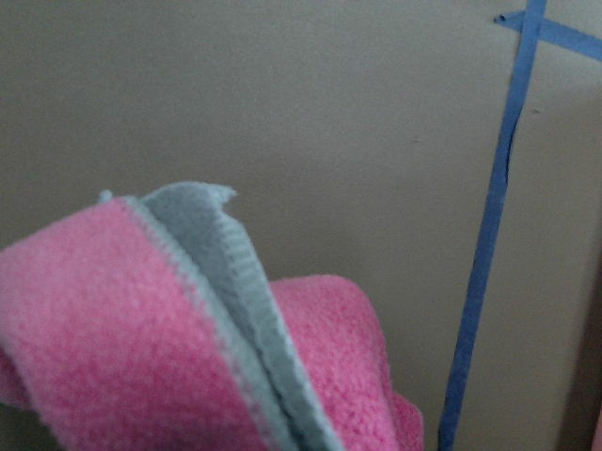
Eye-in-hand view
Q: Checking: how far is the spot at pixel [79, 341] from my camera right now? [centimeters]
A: 9.4 cm
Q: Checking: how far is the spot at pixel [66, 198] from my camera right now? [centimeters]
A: 15.7 cm
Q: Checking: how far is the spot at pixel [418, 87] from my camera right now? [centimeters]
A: 18.7 cm
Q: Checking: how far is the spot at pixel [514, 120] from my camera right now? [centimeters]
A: 20.0 cm
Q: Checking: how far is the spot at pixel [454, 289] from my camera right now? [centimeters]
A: 20.0 cm
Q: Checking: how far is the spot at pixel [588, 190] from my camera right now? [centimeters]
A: 21.4 cm
